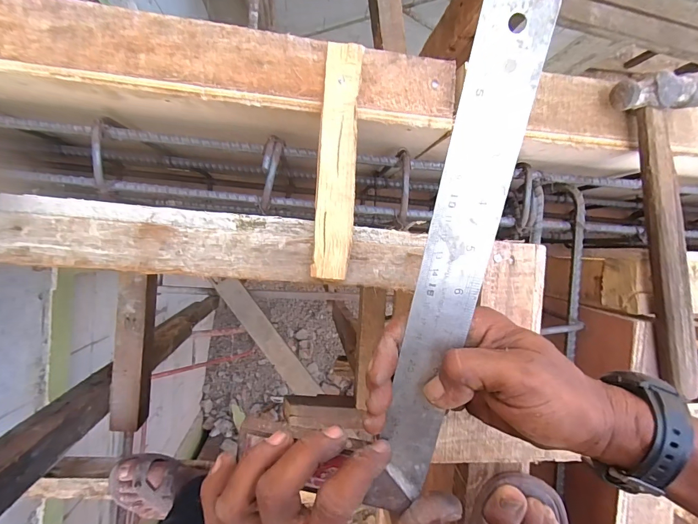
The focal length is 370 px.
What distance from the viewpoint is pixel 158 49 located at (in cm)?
30.9

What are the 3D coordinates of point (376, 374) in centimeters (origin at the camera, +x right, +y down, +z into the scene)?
(1.5, 6.2, 20.1)

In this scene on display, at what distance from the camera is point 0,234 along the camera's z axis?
11.73 inches

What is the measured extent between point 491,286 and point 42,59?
436 millimetres

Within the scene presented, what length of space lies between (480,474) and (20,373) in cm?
108.3

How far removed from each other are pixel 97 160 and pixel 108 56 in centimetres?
9.5

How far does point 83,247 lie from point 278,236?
0.163 metres

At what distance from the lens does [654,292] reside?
370mm

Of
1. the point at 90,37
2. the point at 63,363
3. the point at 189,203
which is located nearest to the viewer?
the point at 90,37

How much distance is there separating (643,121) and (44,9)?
1.759 ft

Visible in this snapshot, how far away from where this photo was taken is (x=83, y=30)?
0.987 feet

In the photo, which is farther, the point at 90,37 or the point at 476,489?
the point at 476,489

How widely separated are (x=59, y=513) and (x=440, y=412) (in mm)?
1405

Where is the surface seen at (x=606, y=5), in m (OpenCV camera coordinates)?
(1.212, -1.204, 1.717)

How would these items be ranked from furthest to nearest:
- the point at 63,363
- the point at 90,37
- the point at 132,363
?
1. the point at 63,363
2. the point at 132,363
3. the point at 90,37

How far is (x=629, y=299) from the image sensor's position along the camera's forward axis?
388 mm

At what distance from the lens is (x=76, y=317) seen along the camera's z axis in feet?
4.153

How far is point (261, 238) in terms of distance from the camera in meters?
0.331

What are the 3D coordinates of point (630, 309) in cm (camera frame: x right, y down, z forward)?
(29.8, 5.0, 38.7)

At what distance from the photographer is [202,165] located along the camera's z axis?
0.517 m

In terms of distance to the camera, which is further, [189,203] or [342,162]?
[189,203]

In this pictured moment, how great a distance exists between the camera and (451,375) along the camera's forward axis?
0.195 metres

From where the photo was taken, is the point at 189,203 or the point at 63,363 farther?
the point at 63,363
